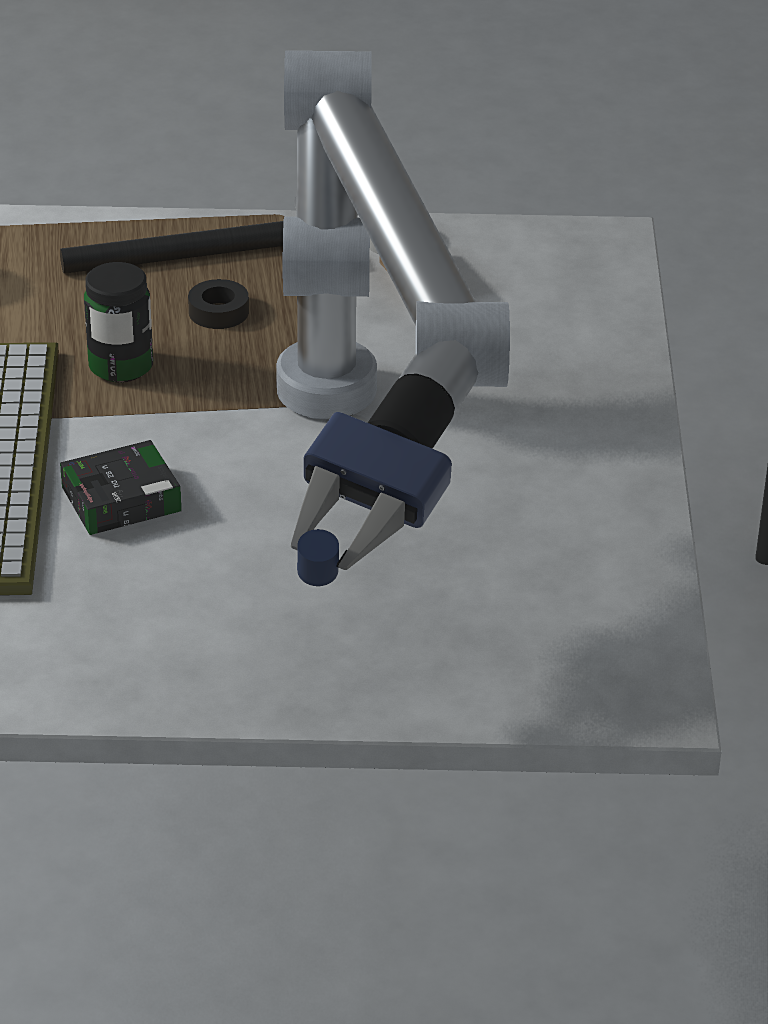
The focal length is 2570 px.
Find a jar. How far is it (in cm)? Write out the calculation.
Location: (118, 322)
Opposite edges: (115, 262), (121, 381)
Size in pixels = √((121 − 115)² + (381 − 262)²) = 119 px
Actual size ≈ 11.0 cm
Depth = focal length × actual size / size in pixels = 2570 × 11.0 / 119 = 237.6 cm
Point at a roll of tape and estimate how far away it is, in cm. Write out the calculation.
Location: (222, 312)
Opposite edges: (188, 304), (248, 304)
Size in pixels = 248 − 188 = 60 px
Actual size ≈ 5.8 cm
Depth = focal length × actual size / size in pixels = 2570 × 5.8 / 60 = 248.4 cm
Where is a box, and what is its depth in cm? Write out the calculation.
Location: (120, 487)
Opposite edges: (70, 499), (171, 473)
Size in pixels = √((171 − 70)² + (499 − 473)²) = 104 px
Actual size ≈ 9.0 cm
Depth = focal length × actual size / size in pixels = 2570 × 9.0 / 104 = 222.4 cm
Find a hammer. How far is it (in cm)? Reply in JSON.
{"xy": [174, 246], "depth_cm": 254.9}
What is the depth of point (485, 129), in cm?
451.6
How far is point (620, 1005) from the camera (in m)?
2.94
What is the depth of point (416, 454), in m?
2.05
